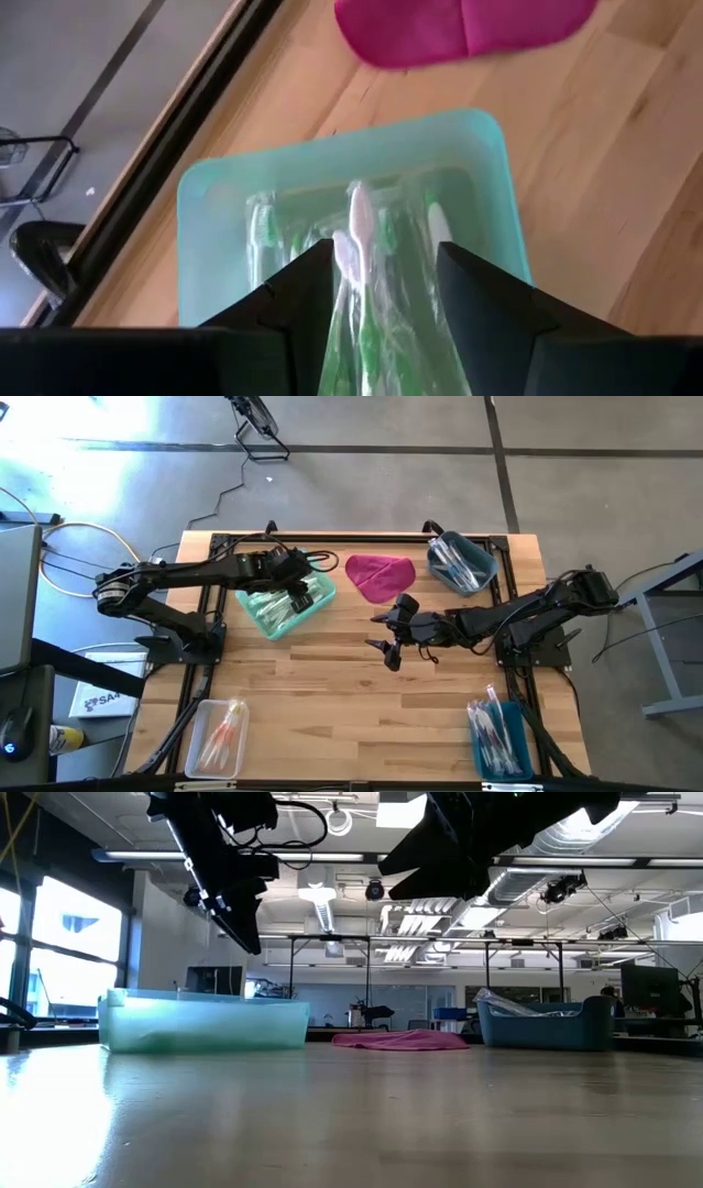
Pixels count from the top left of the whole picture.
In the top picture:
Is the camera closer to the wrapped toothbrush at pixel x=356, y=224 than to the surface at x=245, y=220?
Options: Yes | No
Yes
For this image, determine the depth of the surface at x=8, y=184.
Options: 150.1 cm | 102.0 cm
150.1 cm
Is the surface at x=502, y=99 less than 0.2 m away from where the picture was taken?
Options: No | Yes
No
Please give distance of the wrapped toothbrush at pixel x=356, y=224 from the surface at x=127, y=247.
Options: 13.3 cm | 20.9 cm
20.9 cm
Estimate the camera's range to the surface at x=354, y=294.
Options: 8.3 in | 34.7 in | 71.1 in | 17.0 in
8.3 in
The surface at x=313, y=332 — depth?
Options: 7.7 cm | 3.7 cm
7.7 cm
